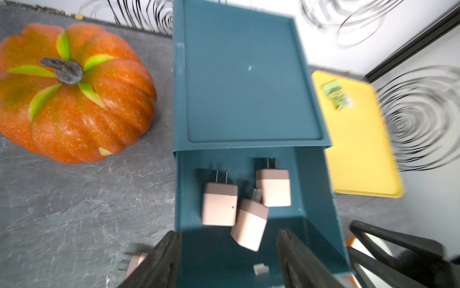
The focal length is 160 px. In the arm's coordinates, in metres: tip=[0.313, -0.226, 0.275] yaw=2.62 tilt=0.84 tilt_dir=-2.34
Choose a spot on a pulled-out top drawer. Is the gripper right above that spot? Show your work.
Pulled-out top drawer: pixel (316, 189)
Where the gripper would land: (206, 222)
Offset right in the picture ≈ 0.148 m
Offset up in the picture ≈ 0.035 m
Picture right, in the arm's axes = (cos(yaw), sin(yaw)) = (cos(2.62), sin(2.62)) = (-0.867, 0.498)
Picture up, in the arm's axes = (-sin(yaw), cos(yaw)) = (-0.498, -0.867)
Move = offset right × picture right + offset up × picture up = 0.148 × (-0.867, 0.498) + 0.035 × (-0.498, -0.867) = (-0.146, 0.043) m
Target = tip + move = (0.313, -0.226) + (-0.146, 0.043) = (0.167, -0.183) m
Length of the move = √((-0.146)² + 0.043²) = 0.152 m
Lined up (within 0.02 m)? 0.152 ≥ 0.02, so no
